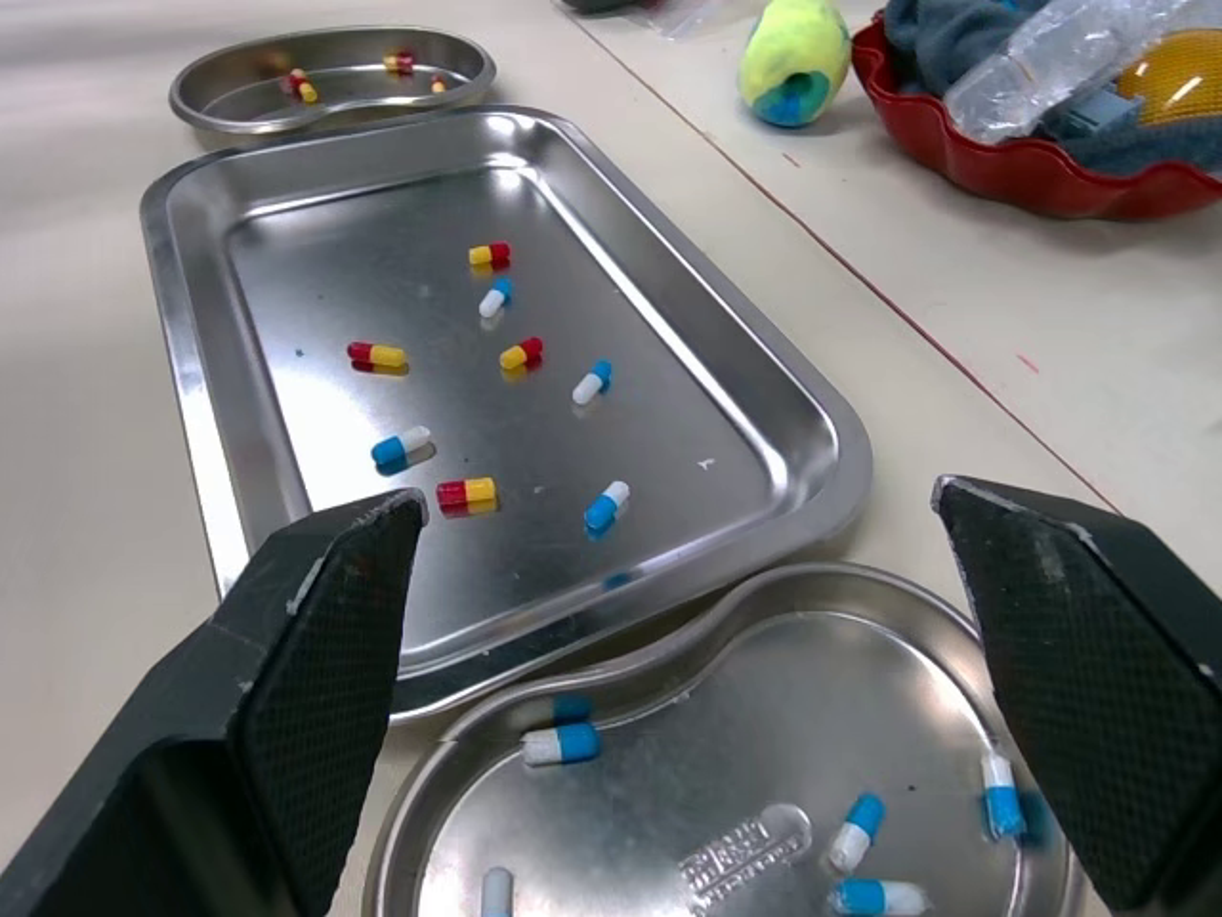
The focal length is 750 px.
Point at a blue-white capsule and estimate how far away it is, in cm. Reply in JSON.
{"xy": [867, 812], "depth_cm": 19.0}
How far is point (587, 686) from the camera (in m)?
0.193
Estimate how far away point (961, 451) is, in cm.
27.7
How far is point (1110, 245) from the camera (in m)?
0.375
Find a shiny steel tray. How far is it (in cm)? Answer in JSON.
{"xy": [298, 249], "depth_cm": 34.3}
